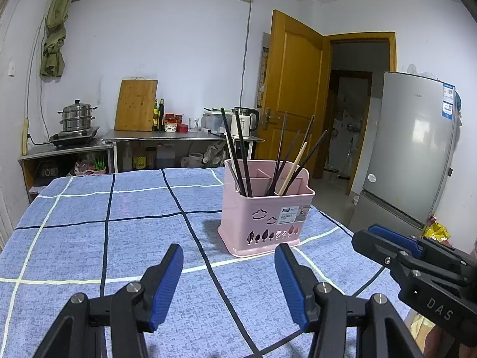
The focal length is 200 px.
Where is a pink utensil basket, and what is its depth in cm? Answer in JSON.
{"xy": [260, 222], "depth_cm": 31.3}
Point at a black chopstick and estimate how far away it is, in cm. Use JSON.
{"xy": [284, 191], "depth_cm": 30.4}
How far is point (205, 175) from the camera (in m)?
0.665
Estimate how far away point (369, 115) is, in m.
2.266
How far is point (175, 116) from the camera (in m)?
1.578
